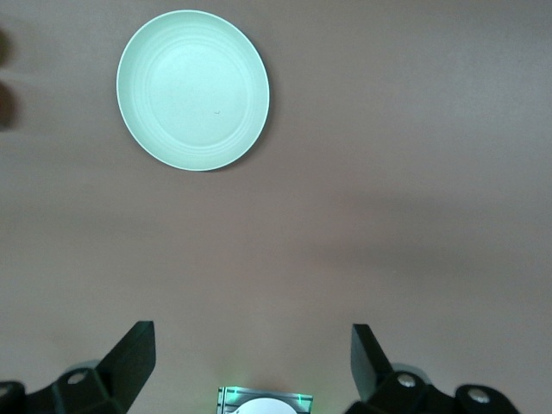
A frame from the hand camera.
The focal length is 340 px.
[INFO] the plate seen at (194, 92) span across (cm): 22.5
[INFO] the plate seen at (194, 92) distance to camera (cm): 50.6
